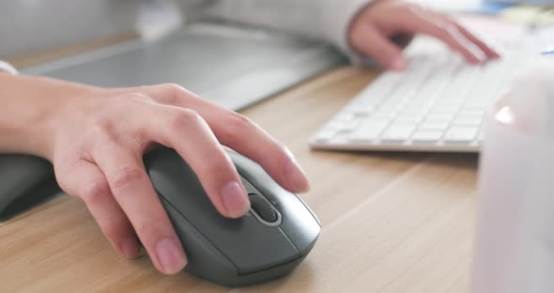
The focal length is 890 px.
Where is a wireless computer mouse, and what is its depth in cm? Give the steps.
Position in the image: (233, 238)
Endpoints: (146, 170), (304, 256)
Apparent size = sqrt((304 - 146)^2 + (256 - 170)^2) = 180 px
Physical size: about 8.0 cm
Depth = focal length * physical size / apparent size = 890 * 8.0 / 180 = 39.6 cm
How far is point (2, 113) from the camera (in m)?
0.499
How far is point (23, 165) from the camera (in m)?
0.482
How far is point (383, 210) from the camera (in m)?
0.454
